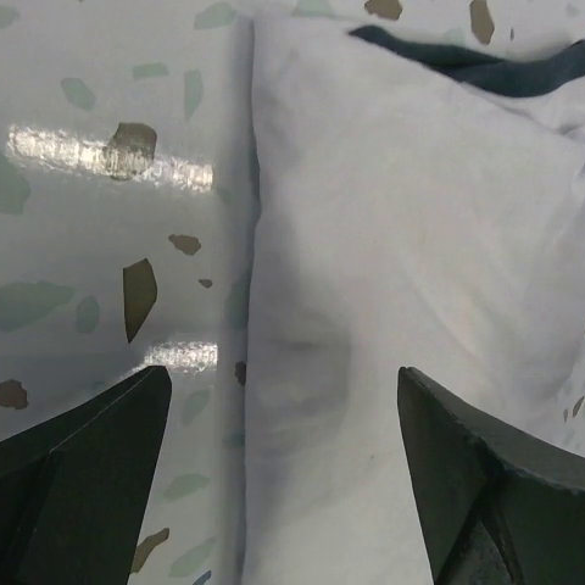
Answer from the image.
The gripper's remaining advance to be level with the cloth at 434,228 is 9.0 centimeters.
To bring the tool in line with the cloth at 434,228, nudge it right.
